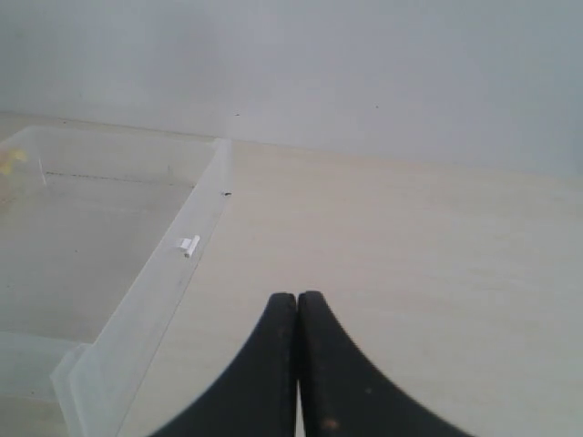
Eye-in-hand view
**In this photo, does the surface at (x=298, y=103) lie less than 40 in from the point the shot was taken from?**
Yes.

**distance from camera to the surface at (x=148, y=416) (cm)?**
The z-distance from the camera to the surface at (x=148, y=416) is 30.3 cm.

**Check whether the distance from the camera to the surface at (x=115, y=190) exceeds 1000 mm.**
No.

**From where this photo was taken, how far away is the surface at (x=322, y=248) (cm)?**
The surface at (x=322, y=248) has a depth from the camera of 47.6 cm.

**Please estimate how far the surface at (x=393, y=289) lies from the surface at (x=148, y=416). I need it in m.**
distance from the surface at (x=393, y=289) to the surface at (x=148, y=416) is roughly 0.237 m

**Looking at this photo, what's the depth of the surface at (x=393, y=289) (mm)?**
Relative to the camera, the surface at (x=393, y=289) sits at a depth of 427 mm.

